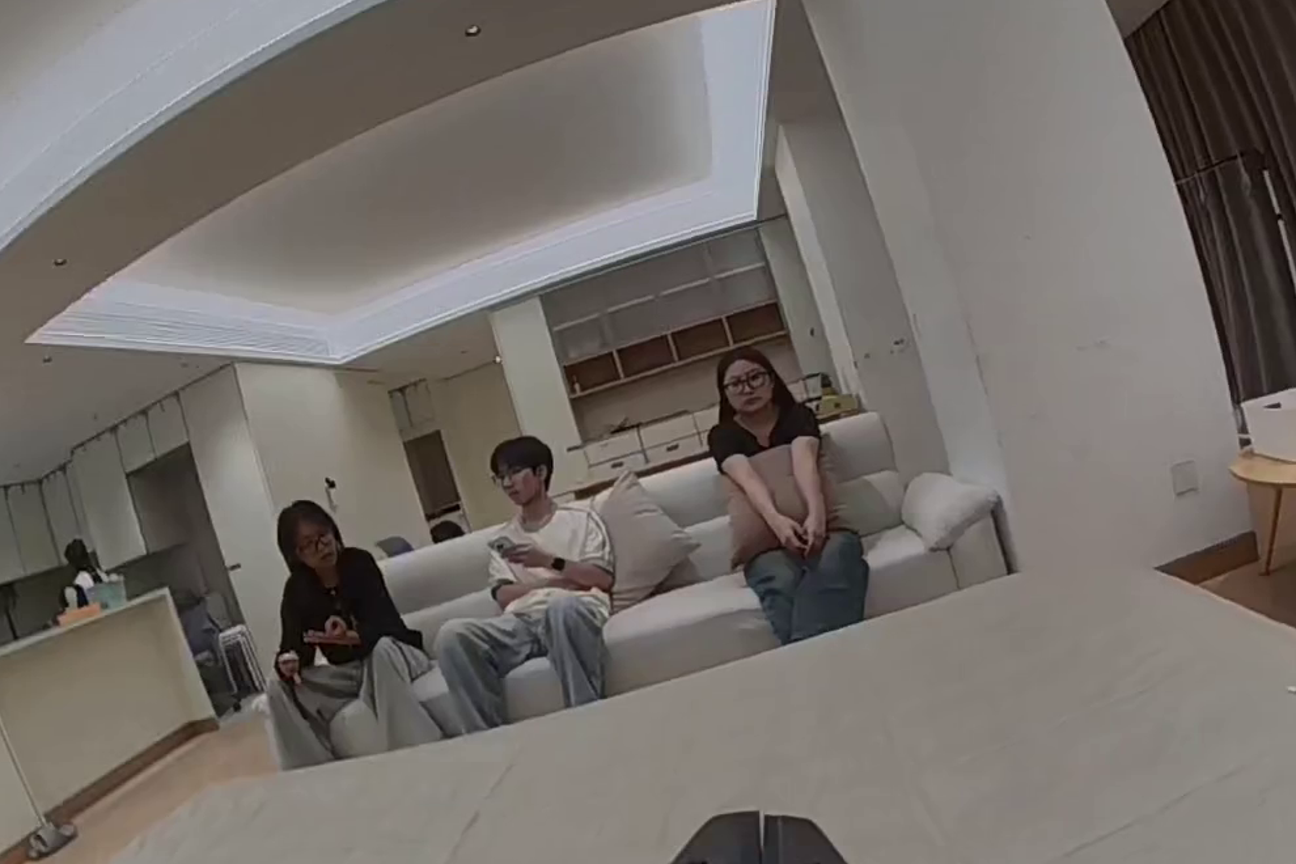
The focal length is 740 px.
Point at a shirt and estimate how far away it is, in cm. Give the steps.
Position in the image: (793, 423)
Endpoints: (709, 445), (815, 416)
Apparent span = √((815 − 709)² + (445 − 416)²) = 110 px
Real span ≈ 37.7 cm
Distance = focal length × real span ÷ apparent span = 740 × 37.7 ÷ 110 = 253.6 cm
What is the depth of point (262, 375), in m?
4.805
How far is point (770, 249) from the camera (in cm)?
578.7
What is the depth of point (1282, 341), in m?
3.068
